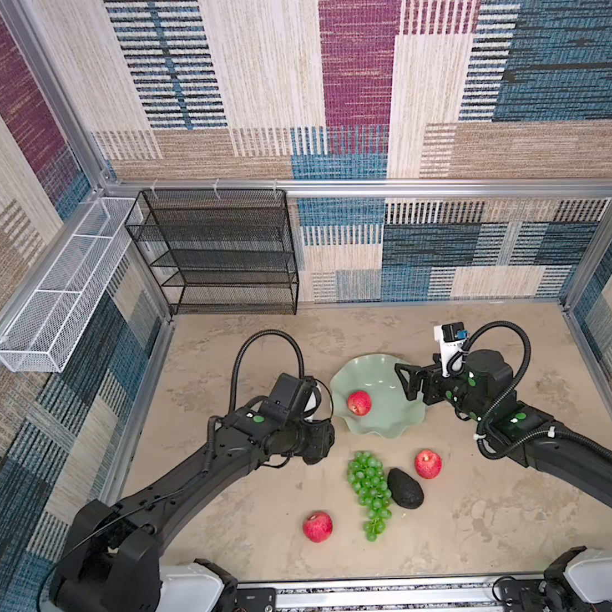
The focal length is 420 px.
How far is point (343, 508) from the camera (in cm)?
87.1
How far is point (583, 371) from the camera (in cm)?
108.3
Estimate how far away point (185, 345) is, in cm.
114.9
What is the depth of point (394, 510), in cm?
85.7
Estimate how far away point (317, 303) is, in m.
1.262
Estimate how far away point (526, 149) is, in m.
0.924
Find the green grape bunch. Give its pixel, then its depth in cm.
(368, 479), 86.8 cm
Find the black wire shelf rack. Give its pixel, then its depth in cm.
(212, 252), 112.9 cm
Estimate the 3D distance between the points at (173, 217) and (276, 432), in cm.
70.1
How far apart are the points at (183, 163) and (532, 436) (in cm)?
88.3
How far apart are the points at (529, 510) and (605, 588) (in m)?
0.278
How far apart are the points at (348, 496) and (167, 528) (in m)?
0.422
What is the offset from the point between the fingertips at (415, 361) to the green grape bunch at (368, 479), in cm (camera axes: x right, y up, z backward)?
-9.2, -24.4, -3.3
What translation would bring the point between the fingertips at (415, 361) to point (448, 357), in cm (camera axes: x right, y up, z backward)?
4.1, 1.2, 10.6
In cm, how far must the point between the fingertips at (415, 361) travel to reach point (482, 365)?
21.1
